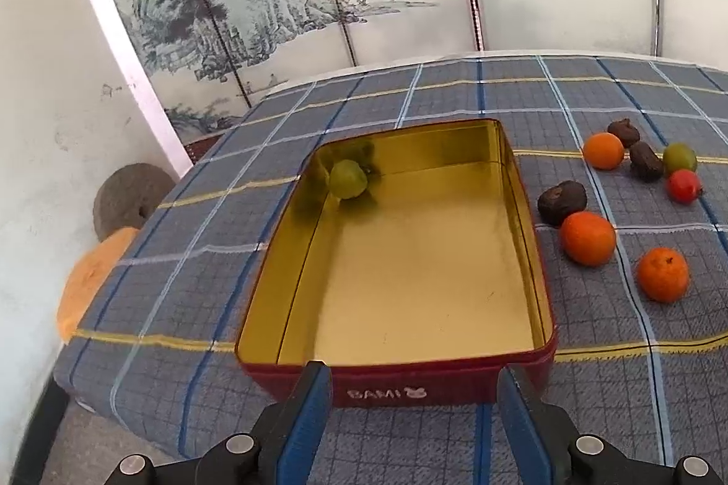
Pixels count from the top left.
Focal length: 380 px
nearer item, the green fruit at pixel (347, 182) vs the red fruit at pixel (684, 187): The red fruit.
point-to-point distance the orange fruit at pixel (588, 238)–the red fruit at pixel (684, 187): 5.0 inches.
the green fruit at pixel (347, 182) grip opening: 1.4 inches.
